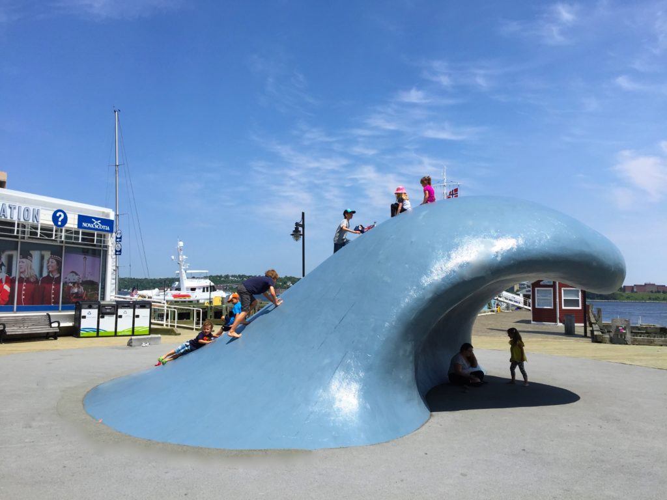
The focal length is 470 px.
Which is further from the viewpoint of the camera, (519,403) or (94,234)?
(94,234)

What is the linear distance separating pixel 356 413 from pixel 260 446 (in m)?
1.27

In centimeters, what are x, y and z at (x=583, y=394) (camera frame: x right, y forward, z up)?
(476, 902, -275)

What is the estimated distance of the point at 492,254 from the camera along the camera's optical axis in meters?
6.89

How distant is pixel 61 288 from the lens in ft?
67.4

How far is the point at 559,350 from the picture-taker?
1645 cm

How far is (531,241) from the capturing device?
6.98m

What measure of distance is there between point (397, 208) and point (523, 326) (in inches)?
880

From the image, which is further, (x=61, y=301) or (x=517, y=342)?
(x=61, y=301)

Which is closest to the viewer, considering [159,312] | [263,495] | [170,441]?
[263,495]

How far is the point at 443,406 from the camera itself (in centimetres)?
788

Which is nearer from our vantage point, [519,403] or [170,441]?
[170,441]

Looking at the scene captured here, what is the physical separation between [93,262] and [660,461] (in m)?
22.4

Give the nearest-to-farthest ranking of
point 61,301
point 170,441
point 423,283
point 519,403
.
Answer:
point 170,441
point 423,283
point 519,403
point 61,301

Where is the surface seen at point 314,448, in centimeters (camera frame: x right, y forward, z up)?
(-22, 546, -229)

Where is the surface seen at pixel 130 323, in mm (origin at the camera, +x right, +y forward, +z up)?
(-8622, 20109, -3142)

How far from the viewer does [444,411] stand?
24.6 feet

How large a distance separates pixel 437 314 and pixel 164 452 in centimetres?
406

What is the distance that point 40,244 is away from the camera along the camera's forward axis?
2002 centimetres

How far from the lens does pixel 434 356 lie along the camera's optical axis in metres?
10.3

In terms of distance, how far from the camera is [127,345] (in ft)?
55.4

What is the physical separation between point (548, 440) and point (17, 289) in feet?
67.2

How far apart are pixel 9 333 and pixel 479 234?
17.4 metres
